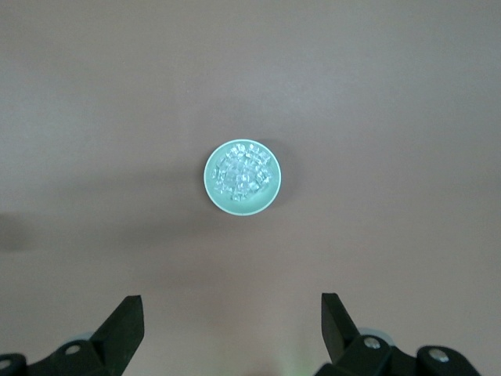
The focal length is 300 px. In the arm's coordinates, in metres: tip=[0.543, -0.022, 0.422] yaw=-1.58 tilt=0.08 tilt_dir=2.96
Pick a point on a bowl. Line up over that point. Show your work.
Bowl: at (243, 177)
Going straight down, the gripper lands at: (247, 180)
Error right in the picture ≈ -0.005 m
Error up in the picture ≈ 0.005 m
Picture right, in the arm's axes = (cos(yaw), sin(yaw)) = (cos(-1.58), sin(-1.58)) = (-0.009, -1.000)
Picture up, in the arm's axes = (-sin(yaw), cos(yaw)) = (1.000, -0.009)
Move = error right · picture right + error up · picture up = -0.005 · (-0.009, -1.000) + 0.005 · (1.000, -0.009) = (0.005, 0.005) m
New position = tip + move = (0.543, -0.022) + (0.005, 0.005) = (0.548, -0.017) m
Distance to move = √(0.005² + 0.005²) = 0.007 m
Lined up before moving (within 0.02 m)? 0.007 < 0.02, so yes
